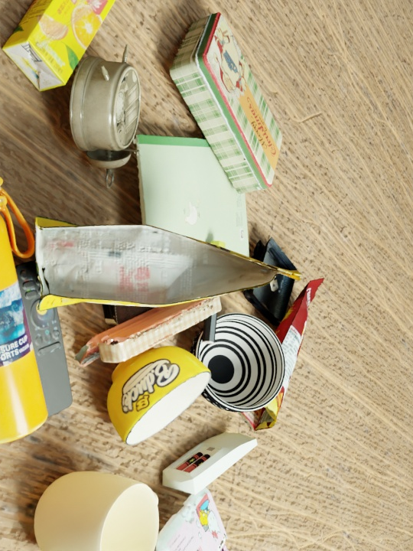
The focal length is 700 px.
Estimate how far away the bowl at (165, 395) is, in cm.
75.2
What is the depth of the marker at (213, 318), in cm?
83.8
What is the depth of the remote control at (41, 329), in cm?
68.1
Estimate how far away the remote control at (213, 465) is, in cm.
86.8
